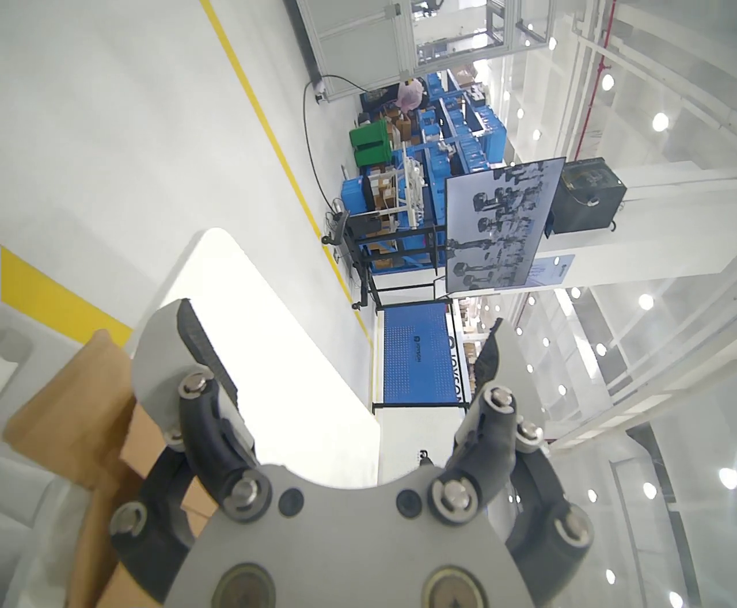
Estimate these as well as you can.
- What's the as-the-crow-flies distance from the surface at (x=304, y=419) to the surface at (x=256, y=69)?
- 2.01 meters
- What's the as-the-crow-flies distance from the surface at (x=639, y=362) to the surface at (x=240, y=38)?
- 6.23 meters
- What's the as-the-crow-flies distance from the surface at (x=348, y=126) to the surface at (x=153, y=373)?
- 4.48 meters
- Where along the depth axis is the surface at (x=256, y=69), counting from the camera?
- 1.56 meters or so.
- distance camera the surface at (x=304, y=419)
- Maybe 0.45 meters.
